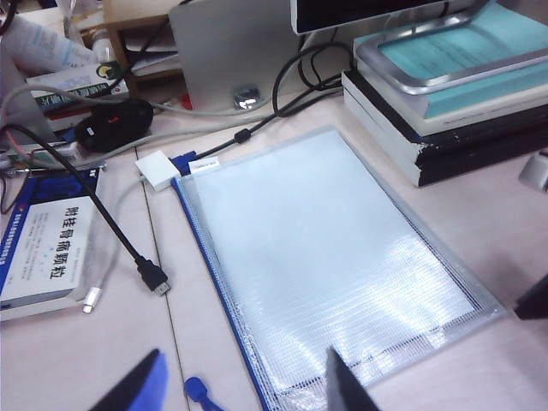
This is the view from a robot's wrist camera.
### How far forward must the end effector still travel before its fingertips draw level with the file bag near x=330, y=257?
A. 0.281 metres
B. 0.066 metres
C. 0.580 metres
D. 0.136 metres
A.

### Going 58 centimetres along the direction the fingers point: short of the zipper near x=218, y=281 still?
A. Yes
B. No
B.

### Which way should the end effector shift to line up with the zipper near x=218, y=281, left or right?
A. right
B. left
B.

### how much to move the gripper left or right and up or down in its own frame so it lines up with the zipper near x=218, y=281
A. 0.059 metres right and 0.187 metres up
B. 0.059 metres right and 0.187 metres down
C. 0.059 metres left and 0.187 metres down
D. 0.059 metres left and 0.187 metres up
C.

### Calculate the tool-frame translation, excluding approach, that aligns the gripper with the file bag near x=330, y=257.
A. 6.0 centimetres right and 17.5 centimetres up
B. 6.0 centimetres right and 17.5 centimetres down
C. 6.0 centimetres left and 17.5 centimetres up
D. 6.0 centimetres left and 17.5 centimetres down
B.

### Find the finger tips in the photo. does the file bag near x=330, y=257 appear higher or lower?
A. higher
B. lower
A.

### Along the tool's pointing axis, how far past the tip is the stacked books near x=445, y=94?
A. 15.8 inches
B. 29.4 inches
A.

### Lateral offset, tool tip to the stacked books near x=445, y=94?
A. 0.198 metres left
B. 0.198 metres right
B.

